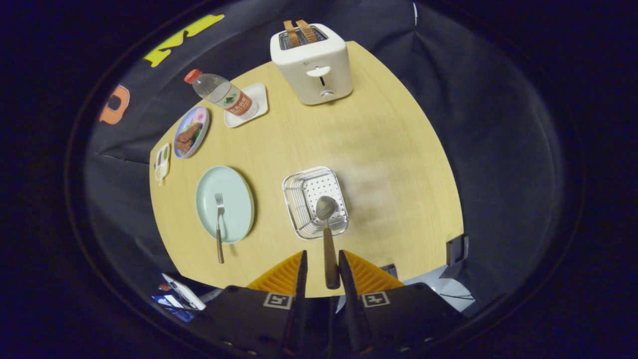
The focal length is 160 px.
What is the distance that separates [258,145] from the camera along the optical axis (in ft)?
1.100

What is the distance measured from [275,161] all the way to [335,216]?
0.175m

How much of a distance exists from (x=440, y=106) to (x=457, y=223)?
62.6 centimetres

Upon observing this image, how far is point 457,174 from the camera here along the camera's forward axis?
0.383m

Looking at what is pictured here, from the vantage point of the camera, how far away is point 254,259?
1.028 feet

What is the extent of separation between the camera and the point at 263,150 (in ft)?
1.086

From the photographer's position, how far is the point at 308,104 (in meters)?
0.323

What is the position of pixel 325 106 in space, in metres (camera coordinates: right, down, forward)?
(0.004, -0.190, 0.316)

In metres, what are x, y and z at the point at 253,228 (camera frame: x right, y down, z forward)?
(-0.154, 0.115, 0.319)

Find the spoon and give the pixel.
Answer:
(326, 234)

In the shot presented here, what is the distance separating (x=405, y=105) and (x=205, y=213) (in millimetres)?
589

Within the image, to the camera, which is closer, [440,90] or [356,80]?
[356,80]

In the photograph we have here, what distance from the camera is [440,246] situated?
9.42 inches

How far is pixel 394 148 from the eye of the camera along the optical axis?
0.280 metres

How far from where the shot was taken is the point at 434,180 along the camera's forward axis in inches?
10.17

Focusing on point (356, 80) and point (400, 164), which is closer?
point (400, 164)

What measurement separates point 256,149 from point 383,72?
40.4cm

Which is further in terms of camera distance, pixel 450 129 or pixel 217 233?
pixel 450 129
